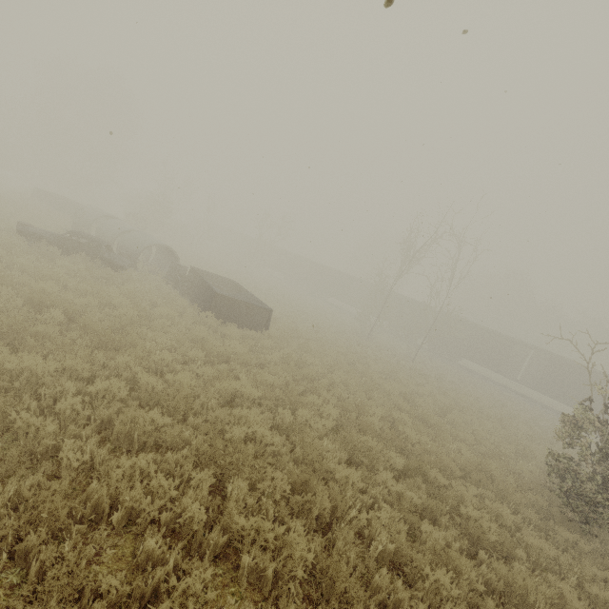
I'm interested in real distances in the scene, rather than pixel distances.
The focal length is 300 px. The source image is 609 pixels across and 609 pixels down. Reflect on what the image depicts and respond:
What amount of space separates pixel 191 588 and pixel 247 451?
2.07m

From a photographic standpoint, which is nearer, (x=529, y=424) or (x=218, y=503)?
(x=218, y=503)

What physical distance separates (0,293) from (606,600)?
1423 centimetres

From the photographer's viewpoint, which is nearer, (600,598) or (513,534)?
(600,598)

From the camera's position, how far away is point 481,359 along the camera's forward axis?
31.0 m

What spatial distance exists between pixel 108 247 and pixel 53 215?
1071 centimetres

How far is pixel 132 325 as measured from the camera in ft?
29.9

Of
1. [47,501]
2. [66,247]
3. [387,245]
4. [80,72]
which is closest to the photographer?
[47,501]

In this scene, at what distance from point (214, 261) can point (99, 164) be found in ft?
70.5

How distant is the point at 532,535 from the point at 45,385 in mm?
10675

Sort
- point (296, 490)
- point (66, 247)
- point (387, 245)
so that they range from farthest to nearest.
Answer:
1. point (387, 245)
2. point (66, 247)
3. point (296, 490)

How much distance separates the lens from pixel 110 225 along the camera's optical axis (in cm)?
2052

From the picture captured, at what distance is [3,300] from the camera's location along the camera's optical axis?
7176 mm

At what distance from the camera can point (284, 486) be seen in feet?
16.0

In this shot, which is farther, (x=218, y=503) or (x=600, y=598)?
(x=600, y=598)

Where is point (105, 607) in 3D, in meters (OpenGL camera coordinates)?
(-1.80, -2.73, -2.74)
